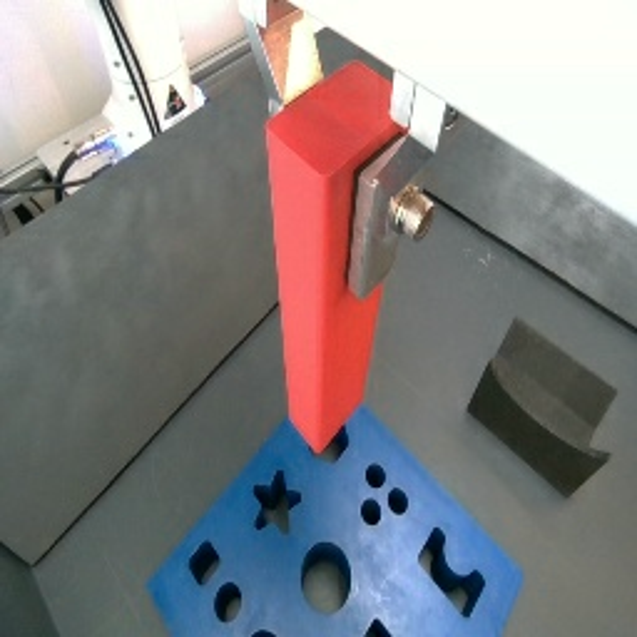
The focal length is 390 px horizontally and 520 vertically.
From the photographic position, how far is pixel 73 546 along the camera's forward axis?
38.9 cm

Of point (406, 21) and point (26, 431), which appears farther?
point (26, 431)

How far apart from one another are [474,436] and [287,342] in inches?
13.20

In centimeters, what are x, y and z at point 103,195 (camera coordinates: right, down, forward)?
(-22.0, -10.0, 40.9)

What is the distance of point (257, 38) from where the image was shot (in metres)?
0.120

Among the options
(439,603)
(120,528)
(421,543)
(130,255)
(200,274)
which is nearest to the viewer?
(439,603)

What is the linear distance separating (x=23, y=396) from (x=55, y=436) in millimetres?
41

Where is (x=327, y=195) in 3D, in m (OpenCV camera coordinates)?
(0.005, -0.027, 0.113)

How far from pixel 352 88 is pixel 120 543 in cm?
40.2

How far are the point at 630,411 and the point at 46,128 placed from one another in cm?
98.9

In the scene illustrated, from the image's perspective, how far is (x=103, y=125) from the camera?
72.0 cm

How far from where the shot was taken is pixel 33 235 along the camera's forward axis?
374mm

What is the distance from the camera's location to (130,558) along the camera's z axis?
383 mm

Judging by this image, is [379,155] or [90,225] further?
[90,225]

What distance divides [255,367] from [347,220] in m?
0.377

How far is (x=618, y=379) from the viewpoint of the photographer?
47.4 cm

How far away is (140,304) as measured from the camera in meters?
0.430

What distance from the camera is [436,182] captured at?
24.87 inches

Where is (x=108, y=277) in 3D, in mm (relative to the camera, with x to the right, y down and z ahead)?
(-216, -35, 412)

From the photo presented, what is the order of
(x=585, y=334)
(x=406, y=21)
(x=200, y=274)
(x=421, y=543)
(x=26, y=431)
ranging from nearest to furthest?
(x=406, y=21) → (x=421, y=543) → (x=26, y=431) → (x=200, y=274) → (x=585, y=334)

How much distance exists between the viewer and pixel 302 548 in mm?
339

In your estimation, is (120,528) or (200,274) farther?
(200,274)

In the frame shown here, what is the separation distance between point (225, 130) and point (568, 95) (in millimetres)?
472
